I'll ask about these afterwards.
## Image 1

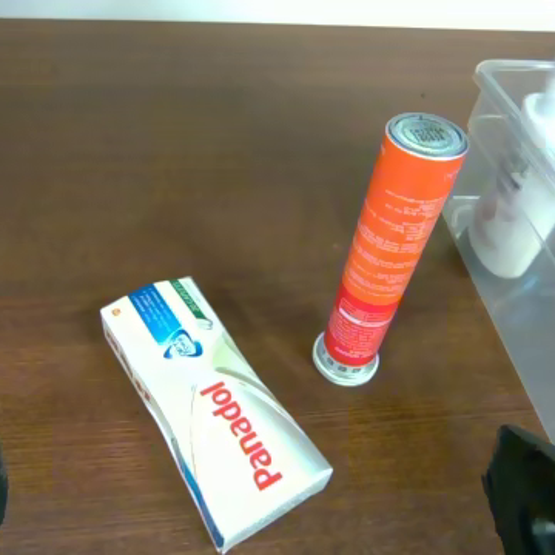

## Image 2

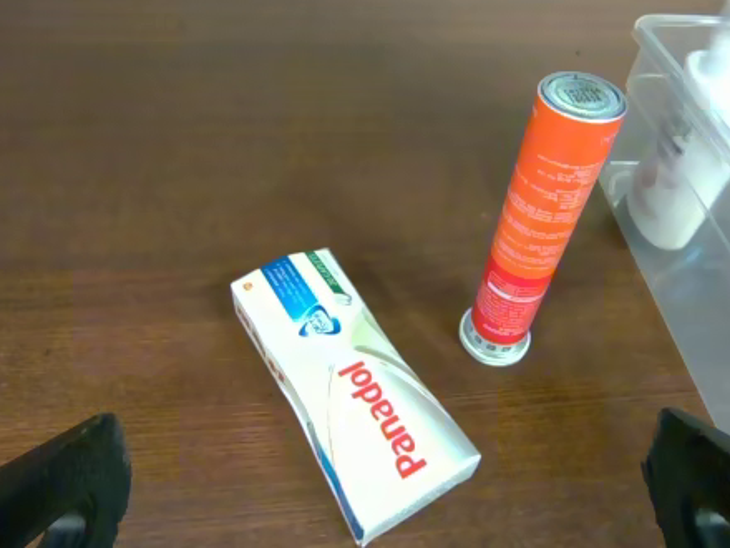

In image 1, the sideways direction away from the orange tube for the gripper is left.
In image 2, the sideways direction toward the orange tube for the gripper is right.
